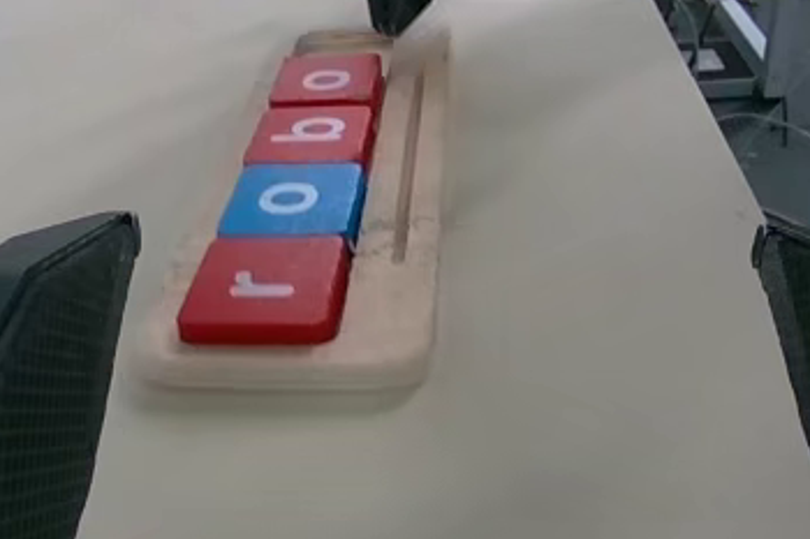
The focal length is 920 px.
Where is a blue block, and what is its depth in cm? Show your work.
Pixel: (281, 200)
Edges: (231, 199), (363, 203)
Size in pixels = sqrt((363 - 231)**2 + (203 - 199)**2) = 132 px
Physical size ~ 3.4 cm
Depth = focal length * physical size / size in pixels = 920 * 3.4 / 132 = 23.7 cm
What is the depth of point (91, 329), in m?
0.089
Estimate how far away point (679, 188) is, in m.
0.247
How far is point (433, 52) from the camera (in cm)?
32.3
